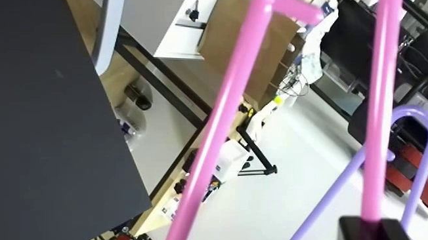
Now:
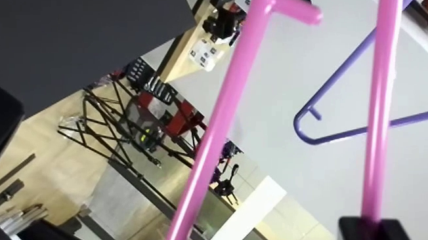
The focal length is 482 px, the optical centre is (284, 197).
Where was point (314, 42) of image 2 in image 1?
[282, 201]
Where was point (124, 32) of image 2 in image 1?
[77, 219]
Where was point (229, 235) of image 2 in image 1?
out of view
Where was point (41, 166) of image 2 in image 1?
out of view
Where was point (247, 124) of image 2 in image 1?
out of view
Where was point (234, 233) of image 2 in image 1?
out of view
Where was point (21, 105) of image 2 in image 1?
out of view
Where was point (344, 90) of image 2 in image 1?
out of view
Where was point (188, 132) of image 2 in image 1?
out of view
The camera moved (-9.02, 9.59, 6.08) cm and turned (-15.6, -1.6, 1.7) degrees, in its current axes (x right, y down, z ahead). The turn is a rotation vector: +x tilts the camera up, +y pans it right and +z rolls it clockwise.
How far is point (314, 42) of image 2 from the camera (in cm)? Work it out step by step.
Match in image 1: (282, 201)
Lens distortion: small
Corrected for the turn = (282, 201) rotated by (15.6, 1.6, -1.7) degrees = (294, 67)
Parallax in y = 67 - 42 = 25 px
Pixels from centre = 67 - 197 = -130 px
Depth = (focal length * move down - pixels from centre * move ahead) / parallax = (482 * 9.59 - (-130) * 6.08) / 25 = (4622.38 - (-790.4)) / 25 = 5412.78 / 25 = 216.5 cm
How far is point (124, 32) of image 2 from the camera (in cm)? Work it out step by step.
Match in image 1: (77, 219)
Lens distortion: small
Corrected for the turn = (77, 219) rotated by (15.6, 1.6, -1.7) degrees = (87, 92)
Parallax in y = 92 - 32 = 60 px
Pixels from centre = 92 - 197 = -105 px
Depth = (focal length * move down - pixels from centre * move ahead) / parallax = (482 * 9.59 - (-105) * 6.08) / 60 = (4622.38 - (-638.4)) / 60 = 5260.78 / 60 = 87.7 cm
